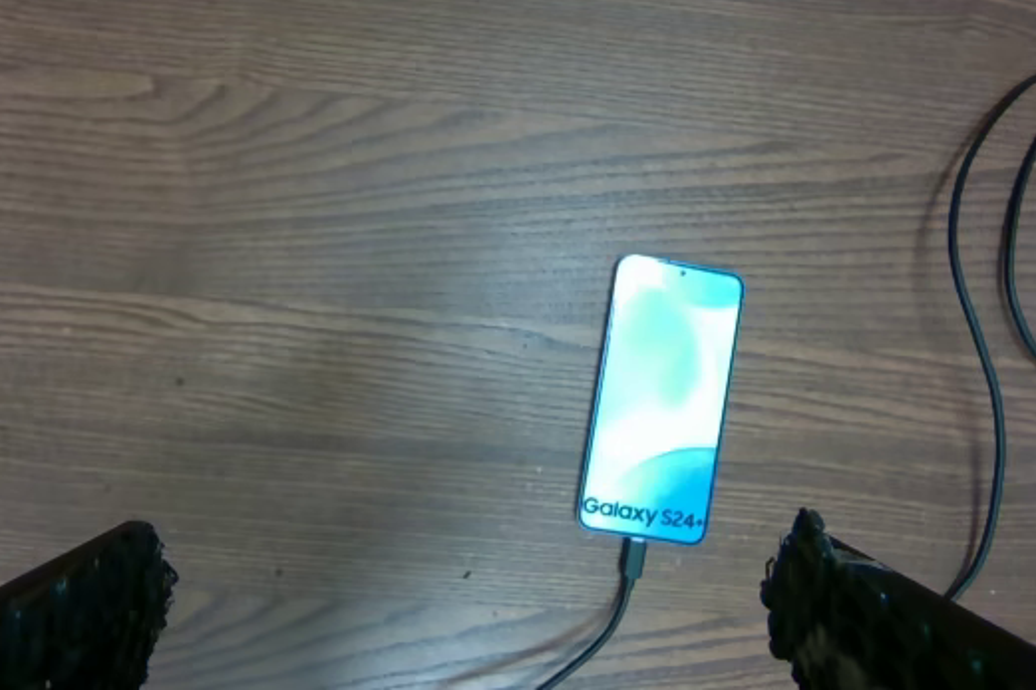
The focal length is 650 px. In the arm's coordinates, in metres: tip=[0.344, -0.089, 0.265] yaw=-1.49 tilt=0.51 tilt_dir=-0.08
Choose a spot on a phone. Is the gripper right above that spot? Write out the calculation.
Phone: pixel (659, 422)
Going straight down, the gripper lands at: (435, 416)
Gap right in the image ≈ 0.127 m
Gap up in the image ≈ -0.002 m
Image right, in the arm's axes = (cos(yaw), sin(yaw)) = (cos(-1.49), sin(-1.49)) = (0.081, -0.997)
Image up, in the arm's axes = (-sin(yaw), cos(yaw)) = (0.997, 0.081)
Move = gap right × image right + gap up × image up = 0.127 × (0.081, -0.997) + (-0.002) × (0.997, 0.081) = (0.008, -0.127) m
Target = tip + move = (0.344, -0.089) + (0.008, -0.127) = (0.352, -0.216) m
Distance to move = √(0.008² + (-0.127)²) = 0.127 m
Lined up (within 0.02 m)? 0.127 ≥ 0.02, so no
